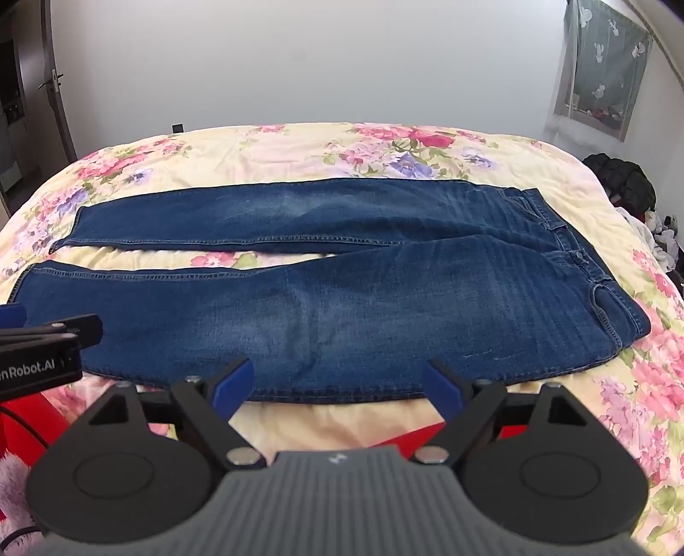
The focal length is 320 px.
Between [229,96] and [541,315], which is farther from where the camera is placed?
[229,96]

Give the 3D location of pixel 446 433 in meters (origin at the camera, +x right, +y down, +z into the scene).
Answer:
(0.024, 0.033, 0.064)

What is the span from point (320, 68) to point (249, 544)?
2.11 m

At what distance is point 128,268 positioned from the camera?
0.44 metres

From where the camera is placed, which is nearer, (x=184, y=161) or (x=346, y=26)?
(x=184, y=161)

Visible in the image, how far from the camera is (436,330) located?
36.4cm

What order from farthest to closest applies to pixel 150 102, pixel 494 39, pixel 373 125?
pixel 150 102
pixel 494 39
pixel 373 125

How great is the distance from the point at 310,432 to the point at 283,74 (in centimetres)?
204.5

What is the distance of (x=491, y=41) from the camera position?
138.4 cm

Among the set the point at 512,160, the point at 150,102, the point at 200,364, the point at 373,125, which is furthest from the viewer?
the point at 150,102

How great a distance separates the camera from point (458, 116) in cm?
178.5

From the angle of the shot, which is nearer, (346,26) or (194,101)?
(346,26)

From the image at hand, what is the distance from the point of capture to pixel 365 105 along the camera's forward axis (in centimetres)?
178.8

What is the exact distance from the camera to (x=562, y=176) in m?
0.66

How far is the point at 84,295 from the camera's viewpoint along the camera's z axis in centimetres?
38.2

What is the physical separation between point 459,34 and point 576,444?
2.18 meters

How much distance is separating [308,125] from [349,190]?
0.42m

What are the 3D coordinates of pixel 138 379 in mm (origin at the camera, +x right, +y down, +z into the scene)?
(-235, 107, 310)

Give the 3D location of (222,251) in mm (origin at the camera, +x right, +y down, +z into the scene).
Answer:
(-186, -57, 481)

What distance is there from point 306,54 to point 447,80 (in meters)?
0.89

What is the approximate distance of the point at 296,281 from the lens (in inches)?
15.71

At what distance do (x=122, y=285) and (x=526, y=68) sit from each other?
7.807 feet

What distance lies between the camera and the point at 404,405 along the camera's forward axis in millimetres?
309
